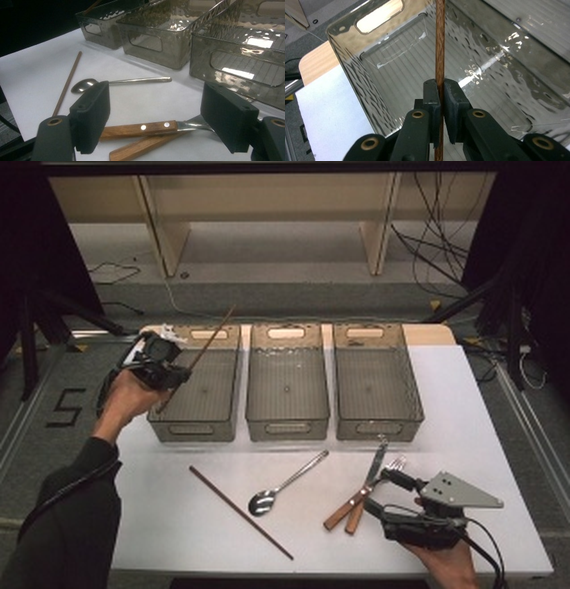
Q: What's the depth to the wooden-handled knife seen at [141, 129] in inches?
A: 6.6 inches
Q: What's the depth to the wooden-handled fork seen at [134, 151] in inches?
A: 6.2 inches
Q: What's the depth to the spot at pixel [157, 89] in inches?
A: 9.5 inches
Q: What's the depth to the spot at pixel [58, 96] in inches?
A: 10.3 inches
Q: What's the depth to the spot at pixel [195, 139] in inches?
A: 6.7 inches
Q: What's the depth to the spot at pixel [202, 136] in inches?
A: 6.7 inches
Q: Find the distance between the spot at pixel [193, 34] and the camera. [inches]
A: 8.1 inches
